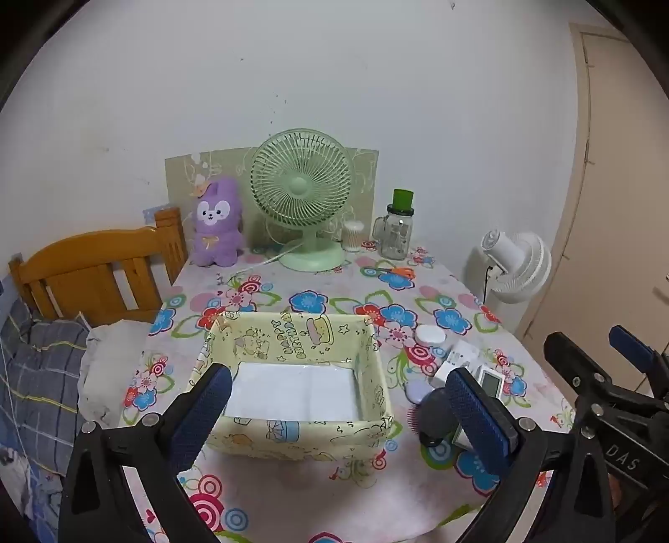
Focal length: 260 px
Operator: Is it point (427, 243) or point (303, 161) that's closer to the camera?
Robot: point (303, 161)
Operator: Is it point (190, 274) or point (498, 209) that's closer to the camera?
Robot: point (190, 274)
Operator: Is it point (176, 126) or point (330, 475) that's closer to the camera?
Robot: point (330, 475)
